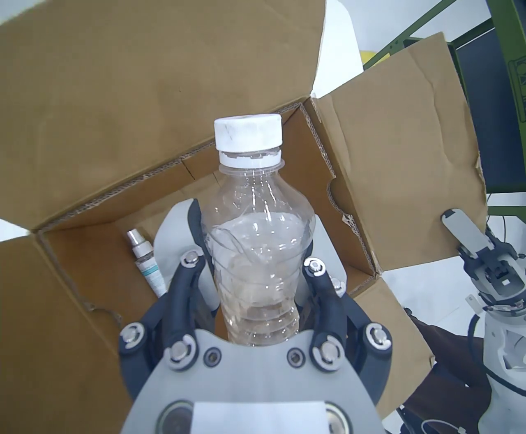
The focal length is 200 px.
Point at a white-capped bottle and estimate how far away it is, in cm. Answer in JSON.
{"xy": [258, 225], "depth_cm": 9.3}
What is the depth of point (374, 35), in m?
1.21
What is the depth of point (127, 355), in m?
0.07
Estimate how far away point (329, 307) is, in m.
0.07
